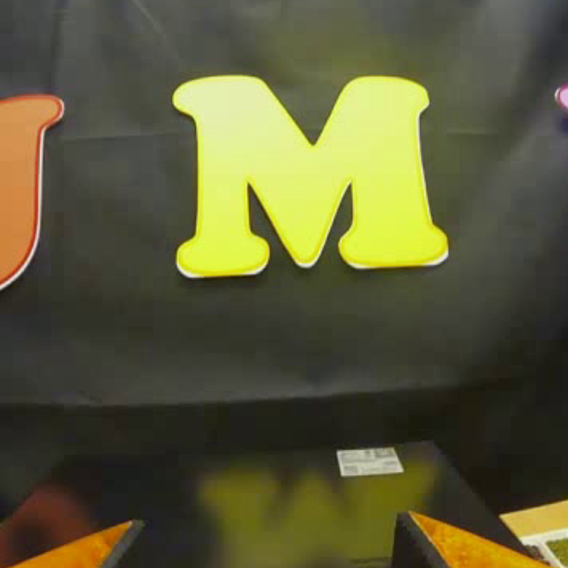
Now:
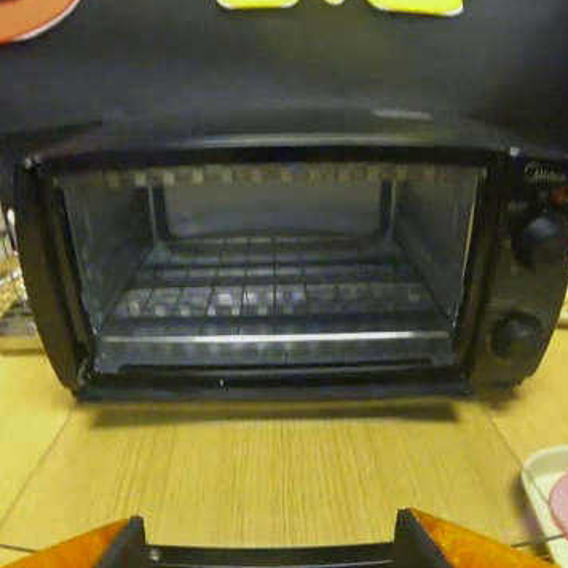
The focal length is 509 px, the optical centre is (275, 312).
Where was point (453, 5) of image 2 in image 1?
[437, 251]
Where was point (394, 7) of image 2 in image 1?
[373, 263]
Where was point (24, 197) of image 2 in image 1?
out of view
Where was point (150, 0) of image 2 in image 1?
[108, 259]
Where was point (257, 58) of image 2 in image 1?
[224, 336]
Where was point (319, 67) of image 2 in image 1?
[291, 345]
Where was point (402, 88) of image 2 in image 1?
[383, 358]
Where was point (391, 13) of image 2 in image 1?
[369, 270]
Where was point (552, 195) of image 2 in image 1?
out of view
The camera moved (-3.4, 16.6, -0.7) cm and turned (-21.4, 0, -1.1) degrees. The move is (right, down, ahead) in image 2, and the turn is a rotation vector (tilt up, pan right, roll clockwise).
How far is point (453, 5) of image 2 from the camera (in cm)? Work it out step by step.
In image 1: (437, 251)
Lens distortion: too large to triangulate
Depth ≈ 52.1 cm
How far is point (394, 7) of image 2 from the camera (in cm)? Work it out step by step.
In image 1: (373, 263)
Lens distortion: too large to triangulate
Depth ≈ 52.1 cm
